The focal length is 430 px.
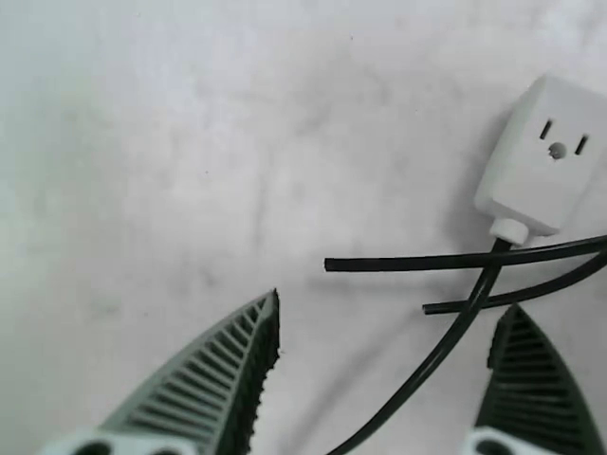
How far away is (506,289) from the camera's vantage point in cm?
14.4

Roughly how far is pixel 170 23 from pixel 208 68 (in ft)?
0.07

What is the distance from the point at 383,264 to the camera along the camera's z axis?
139mm

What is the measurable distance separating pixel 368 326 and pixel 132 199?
96 mm

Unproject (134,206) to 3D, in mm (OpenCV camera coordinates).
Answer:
(-58, -6, 158)

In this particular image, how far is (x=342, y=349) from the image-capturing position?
0.487 feet

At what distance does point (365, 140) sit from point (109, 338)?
116 millimetres

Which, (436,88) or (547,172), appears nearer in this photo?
(547,172)

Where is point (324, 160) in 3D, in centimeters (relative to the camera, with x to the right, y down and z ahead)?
(1.1, -2.2, 15.1)

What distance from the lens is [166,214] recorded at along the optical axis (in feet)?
0.52

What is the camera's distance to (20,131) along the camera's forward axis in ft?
0.54

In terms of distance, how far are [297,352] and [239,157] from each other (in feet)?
0.23

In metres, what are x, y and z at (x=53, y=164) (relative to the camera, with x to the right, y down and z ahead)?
(-0.090, -0.022, 0.162)

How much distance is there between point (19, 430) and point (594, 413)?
203mm

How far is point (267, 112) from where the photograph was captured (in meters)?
0.15

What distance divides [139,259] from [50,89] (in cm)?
7.3

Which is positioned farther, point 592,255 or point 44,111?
point 44,111

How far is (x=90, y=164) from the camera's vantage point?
6.32 inches

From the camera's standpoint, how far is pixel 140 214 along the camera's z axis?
15.8 centimetres

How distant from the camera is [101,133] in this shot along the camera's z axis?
0.526 ft

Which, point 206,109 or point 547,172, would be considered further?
point 206,109
